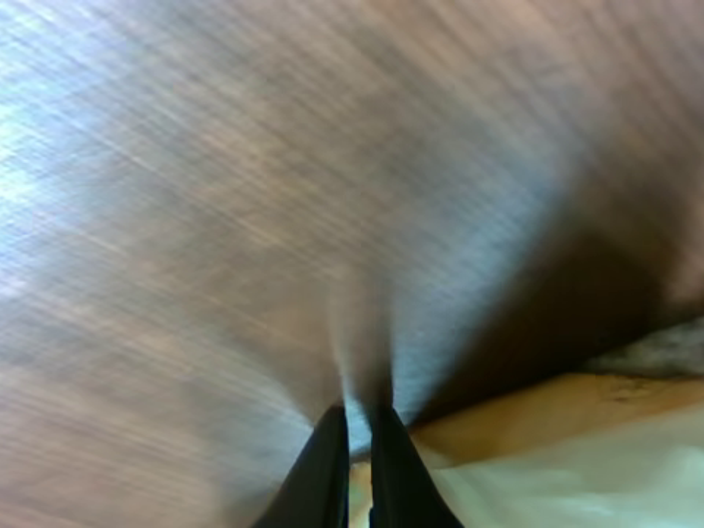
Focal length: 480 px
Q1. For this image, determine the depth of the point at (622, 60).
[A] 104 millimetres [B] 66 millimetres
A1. [B] 66 millimetres

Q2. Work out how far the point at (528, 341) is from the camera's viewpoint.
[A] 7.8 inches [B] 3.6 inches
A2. [B] 3.6 inches

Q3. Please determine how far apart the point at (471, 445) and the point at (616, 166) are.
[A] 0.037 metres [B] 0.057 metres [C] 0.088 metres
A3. [B] 0.057 metres

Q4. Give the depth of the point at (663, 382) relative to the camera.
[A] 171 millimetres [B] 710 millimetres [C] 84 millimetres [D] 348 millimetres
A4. [C] 84 millimetres

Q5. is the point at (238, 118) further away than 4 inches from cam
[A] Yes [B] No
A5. [B] No

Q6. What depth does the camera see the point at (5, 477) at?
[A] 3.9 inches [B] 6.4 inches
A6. [A] 3.9 inches

